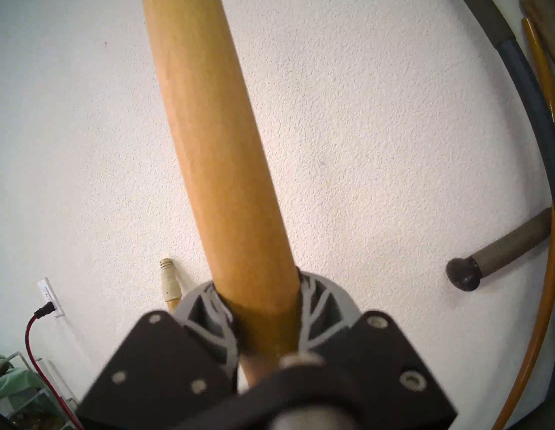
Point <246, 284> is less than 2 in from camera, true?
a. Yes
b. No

b.

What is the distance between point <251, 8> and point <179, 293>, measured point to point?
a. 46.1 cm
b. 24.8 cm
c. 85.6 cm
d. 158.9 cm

a.

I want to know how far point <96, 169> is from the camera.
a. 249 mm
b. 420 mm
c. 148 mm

b.

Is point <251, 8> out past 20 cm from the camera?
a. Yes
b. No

a.

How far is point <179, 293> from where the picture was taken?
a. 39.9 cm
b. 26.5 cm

a.

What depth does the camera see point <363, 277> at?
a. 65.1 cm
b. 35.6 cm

b.

